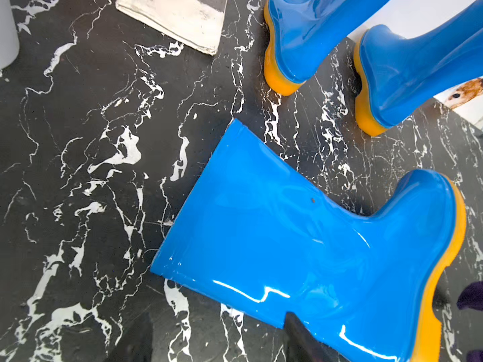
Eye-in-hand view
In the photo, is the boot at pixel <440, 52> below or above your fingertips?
above
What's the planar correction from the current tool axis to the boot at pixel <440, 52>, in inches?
right by 11.6 inches / up by 4.5 inches
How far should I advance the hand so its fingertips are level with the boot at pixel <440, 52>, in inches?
around 11.2 inches
